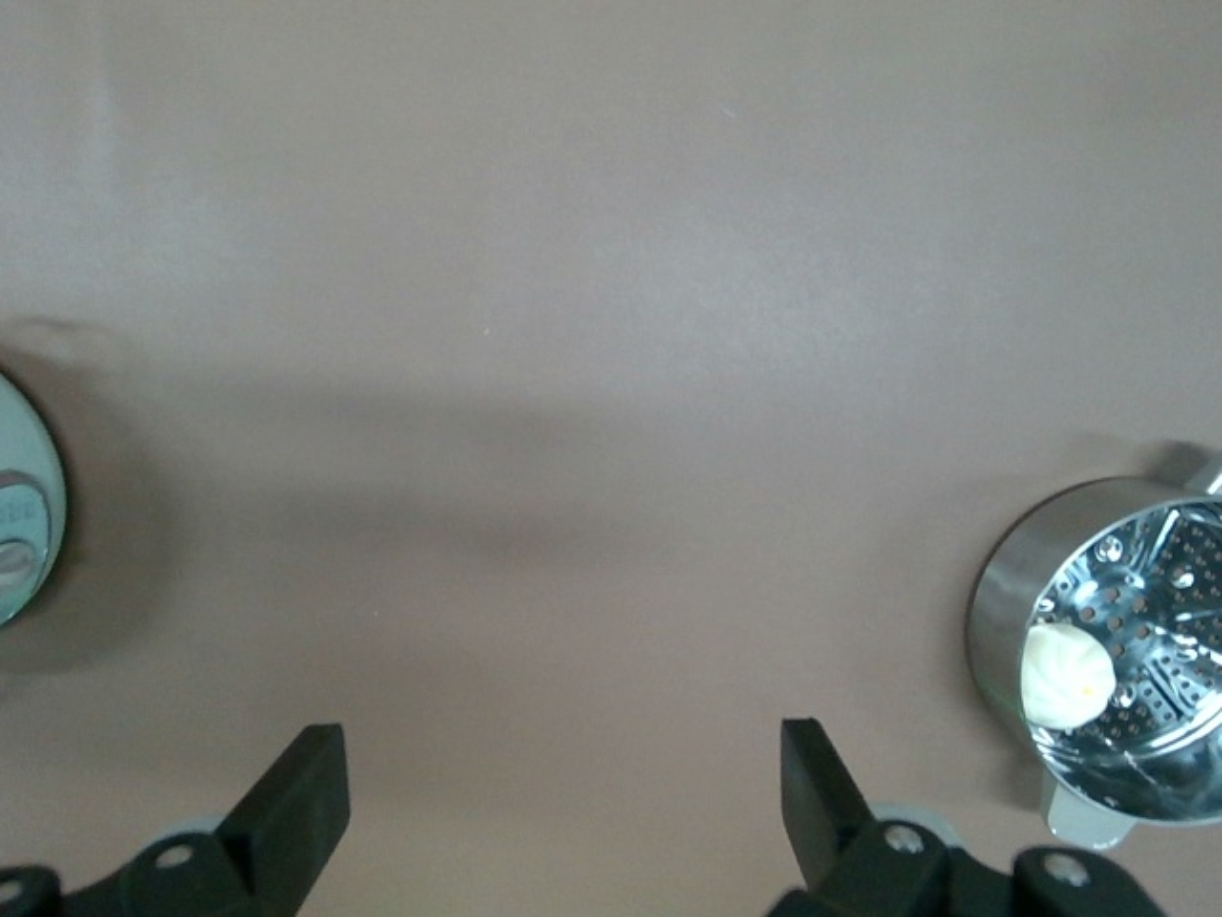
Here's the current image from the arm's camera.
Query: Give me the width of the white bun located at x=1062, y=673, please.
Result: around 2.7 inches
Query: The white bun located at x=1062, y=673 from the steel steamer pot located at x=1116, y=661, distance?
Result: around 3.1 inches
